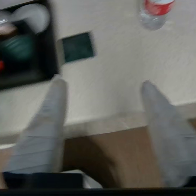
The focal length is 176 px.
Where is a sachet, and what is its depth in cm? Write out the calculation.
Location: (77, 47)
Opposite edges: (63, 50), (93, 43)
Apparent size = √((93 - 63)² + (50 - 43)²) = 31 px
Actual size ≈ 7.7 cm
Depth = focal length × actual size / apparent size = 176 × 7.7 / 31 = 43.7 cm
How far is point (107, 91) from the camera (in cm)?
40.6
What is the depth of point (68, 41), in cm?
44.8
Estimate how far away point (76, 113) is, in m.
0.408
